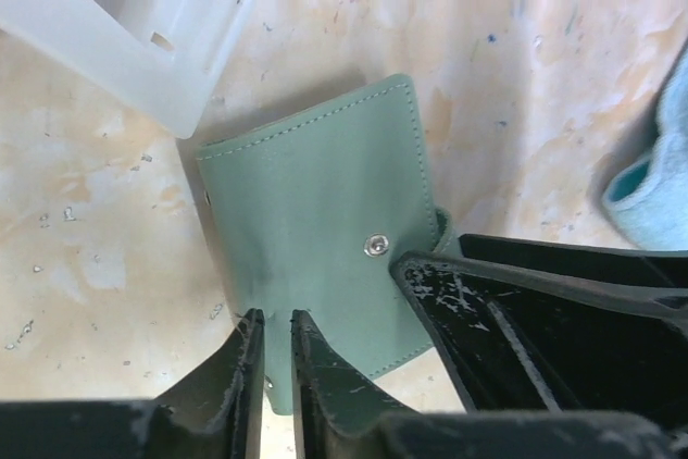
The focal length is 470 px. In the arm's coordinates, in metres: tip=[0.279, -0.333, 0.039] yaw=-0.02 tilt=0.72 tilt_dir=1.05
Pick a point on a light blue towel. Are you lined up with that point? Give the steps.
Light blue towel: pixel (667, 195)
Where the gripper would land if lowered straight down: (265, 311)
Gap right in the picture ~ 0.201 m
Gap up in the picture ~ 0.032 m
Picture right, in the arm's axes = (cos(yaw), sin(yaw)) = (cos(-0.02), sin(-0.02)) = (1.000, -0.020)
Picture up, in the arm's axes = (-sin(yaw), cos(yaw)) = (0.020, 1.000)
Move = gap right * picture right + gap up * picture up = 0.201 * (1.000, -0.020) + 0.032 * (0.020, 1.000) = (0.202, 0.028) m
Goal = tip + move = (0.279, -0.333) + (0.202, 0.028) = (0.481, -0.305) m
Length of the move = sqrt(0.202**2 + 0.028**2) = 0.204 m
Lined up (within 0.02 m)? 0.204 >= 0.02, so no
